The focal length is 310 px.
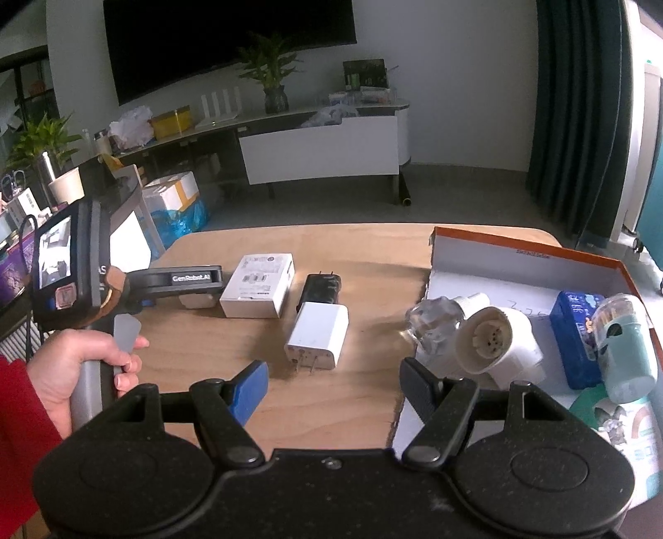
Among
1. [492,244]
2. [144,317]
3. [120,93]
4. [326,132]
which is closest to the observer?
[492,244]

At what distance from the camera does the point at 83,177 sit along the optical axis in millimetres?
513

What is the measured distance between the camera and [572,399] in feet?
0.588

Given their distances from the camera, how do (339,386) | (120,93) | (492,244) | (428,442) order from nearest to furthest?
(428,442)
(339,386)
(492,244)
(120,93)

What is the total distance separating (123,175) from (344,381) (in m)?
1.483

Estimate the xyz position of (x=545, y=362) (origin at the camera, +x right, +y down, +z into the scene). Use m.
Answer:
(0.174, 0.058, 0.210)

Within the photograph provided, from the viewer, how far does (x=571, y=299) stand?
213 millimetres

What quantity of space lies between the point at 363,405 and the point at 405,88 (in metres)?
1.435

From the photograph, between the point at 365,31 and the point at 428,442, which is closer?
the point at 428,442

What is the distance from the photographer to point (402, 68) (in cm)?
110.9

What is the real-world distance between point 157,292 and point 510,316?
0.245m

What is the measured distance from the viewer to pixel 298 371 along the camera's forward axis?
240 millimetres

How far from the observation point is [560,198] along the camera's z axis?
972 millimetres

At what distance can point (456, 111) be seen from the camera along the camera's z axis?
120.5cm

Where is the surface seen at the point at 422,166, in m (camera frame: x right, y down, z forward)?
(0.449, -0.650, 1.455)

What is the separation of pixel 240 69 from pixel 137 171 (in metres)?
0.683

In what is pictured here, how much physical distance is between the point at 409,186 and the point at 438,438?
4.764 feet

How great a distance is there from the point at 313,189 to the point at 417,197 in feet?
1.637

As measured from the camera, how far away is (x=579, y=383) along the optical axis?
179 millimetres

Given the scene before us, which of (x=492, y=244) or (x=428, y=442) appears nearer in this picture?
(x=428, y=442)

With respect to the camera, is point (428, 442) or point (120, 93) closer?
point (428, 442)

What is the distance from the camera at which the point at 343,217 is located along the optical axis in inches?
48.07

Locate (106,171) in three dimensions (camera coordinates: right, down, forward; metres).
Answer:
(-0.583, -0.309, 0.587)
